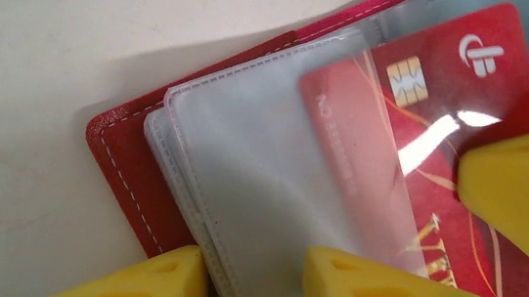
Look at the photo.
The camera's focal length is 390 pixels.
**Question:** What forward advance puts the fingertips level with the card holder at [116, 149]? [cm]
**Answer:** around 0.7 cm

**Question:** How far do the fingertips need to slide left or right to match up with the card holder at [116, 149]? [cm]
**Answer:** left: 3.2 cm

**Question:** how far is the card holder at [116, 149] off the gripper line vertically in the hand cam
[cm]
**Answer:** up: 2.8 cm

